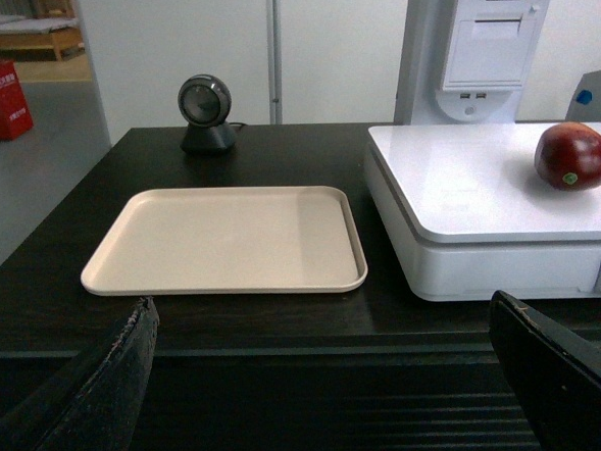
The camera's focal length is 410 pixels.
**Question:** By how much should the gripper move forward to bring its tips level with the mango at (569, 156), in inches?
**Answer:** 11.0 inches

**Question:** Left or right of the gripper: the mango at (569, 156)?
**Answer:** right

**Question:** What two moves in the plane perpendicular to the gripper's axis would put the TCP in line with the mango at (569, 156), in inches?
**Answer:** right: 10.2 inches; down: 3.0 inches

